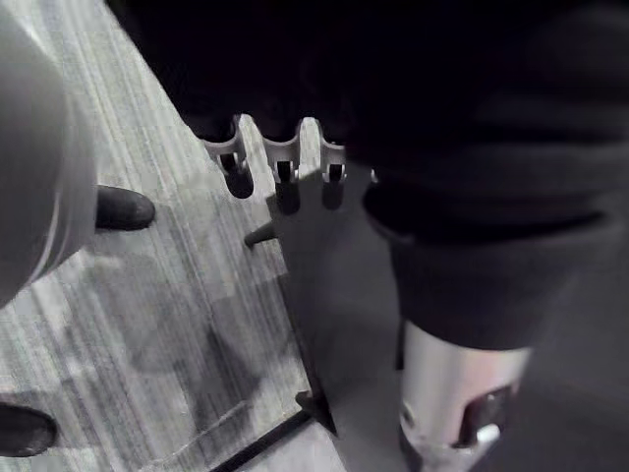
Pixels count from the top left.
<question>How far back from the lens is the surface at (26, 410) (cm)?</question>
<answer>roughly 43.8 cm</answer>
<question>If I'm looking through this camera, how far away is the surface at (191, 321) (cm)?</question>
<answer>roughly 56.3 cm</answer>
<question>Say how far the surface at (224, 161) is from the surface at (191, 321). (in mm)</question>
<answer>roughly 493 mm</answer>
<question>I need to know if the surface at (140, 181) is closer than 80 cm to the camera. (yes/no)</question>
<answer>yes</answer>
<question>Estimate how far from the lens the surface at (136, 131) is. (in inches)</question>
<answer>roughly 20.3 in</answer>
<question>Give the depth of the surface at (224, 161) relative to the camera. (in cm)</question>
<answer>roughly 15.1 cm</answer>
